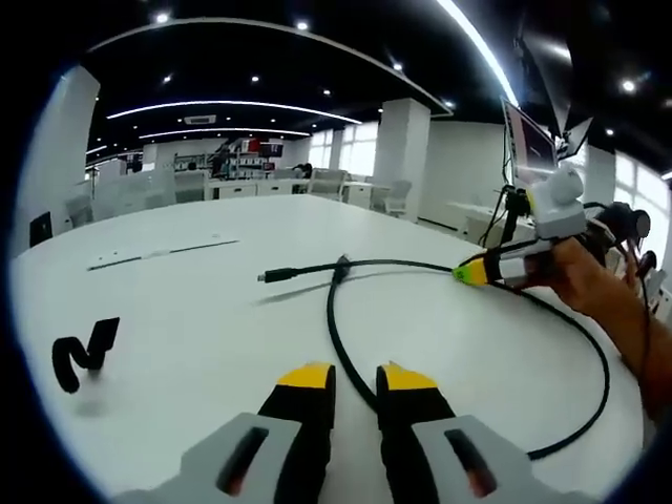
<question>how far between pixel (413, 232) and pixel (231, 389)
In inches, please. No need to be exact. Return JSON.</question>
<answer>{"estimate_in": 19}</answer>
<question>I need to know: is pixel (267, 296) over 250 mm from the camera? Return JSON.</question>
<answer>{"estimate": false}</answer>
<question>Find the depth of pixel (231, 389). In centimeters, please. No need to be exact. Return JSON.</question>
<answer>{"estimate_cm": 10}</answer>
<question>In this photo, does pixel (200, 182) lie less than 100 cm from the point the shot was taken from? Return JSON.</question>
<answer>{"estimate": false}</answer>
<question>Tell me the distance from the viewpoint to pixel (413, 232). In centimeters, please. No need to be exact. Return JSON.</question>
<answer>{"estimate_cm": 50}</answer>
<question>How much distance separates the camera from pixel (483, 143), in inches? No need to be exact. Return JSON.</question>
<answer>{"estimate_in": 146}</answer>
